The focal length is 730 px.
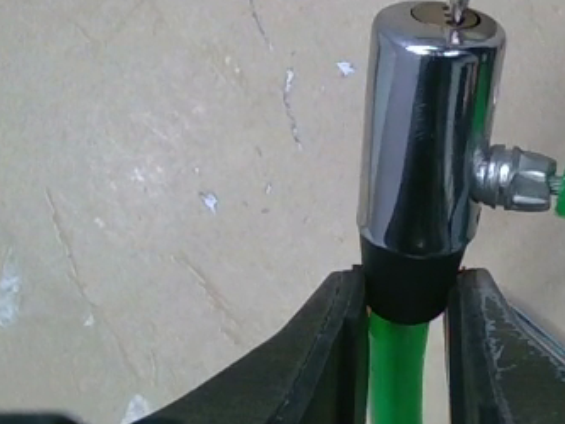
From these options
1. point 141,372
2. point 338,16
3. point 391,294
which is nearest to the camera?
point 391,294

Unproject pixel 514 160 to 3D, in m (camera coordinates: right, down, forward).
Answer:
(0.039, -0.009, 0.118)

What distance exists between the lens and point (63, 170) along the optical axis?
0.995 feet

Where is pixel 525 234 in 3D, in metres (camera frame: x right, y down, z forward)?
(0.087, 0.009, 0.254)

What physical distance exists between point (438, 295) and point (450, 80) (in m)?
0.043

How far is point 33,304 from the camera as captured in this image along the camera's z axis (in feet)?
1.006

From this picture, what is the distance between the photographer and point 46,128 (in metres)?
0.305

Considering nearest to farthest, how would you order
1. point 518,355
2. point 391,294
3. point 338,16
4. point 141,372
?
point 518,355
point 391,294
point 338,16
point 141,372

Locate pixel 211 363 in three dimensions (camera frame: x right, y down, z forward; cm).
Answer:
(-2.4, 5.6, 28.7)

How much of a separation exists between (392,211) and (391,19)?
0.032 meters

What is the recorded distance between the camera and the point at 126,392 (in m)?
0.296

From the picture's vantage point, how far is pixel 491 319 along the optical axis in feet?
0.358

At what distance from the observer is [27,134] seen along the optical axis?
12.10 inches

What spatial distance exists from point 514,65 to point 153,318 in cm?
16.4

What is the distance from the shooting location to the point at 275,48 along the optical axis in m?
0.280

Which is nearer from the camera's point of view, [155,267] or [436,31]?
[436,31]

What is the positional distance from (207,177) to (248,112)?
0.029 meters

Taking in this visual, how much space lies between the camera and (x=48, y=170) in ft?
1.001

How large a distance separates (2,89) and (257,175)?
107mm

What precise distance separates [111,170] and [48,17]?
0.214ft

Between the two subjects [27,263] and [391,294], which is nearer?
[391,294]

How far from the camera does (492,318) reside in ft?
0.362
